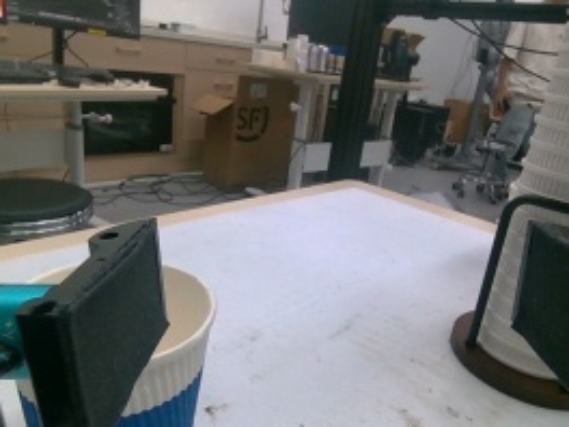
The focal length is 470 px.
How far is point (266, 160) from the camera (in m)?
2.78
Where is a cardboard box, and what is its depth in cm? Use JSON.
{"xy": [251, 119], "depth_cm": 263.1}
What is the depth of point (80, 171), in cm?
192.3
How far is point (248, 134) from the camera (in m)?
2.66
